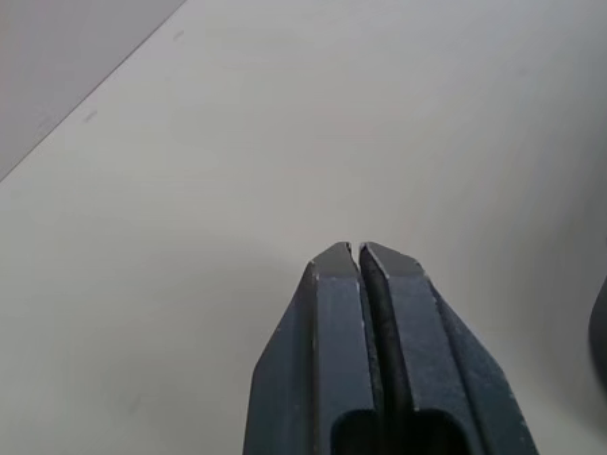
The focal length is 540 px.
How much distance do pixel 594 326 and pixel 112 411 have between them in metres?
0.11

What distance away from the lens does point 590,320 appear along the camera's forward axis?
0.12m

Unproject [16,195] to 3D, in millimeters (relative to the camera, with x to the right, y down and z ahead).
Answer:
(-93, -11, 174)

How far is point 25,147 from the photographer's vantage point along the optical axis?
0.18 m

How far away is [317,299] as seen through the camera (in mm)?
71

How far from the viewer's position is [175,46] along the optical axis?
0.648 ft

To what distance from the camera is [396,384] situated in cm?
6.3

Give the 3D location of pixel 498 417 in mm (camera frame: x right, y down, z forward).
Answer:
(22, 22, 60)

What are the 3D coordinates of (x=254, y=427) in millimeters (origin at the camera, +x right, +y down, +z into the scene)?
(-6, 23, 60)

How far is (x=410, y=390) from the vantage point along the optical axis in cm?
6.1

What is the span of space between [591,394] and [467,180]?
5.9 centimetres

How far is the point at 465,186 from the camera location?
13.9 cm

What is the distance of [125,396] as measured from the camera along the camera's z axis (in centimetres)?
12.5

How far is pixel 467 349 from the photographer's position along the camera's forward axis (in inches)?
2.64
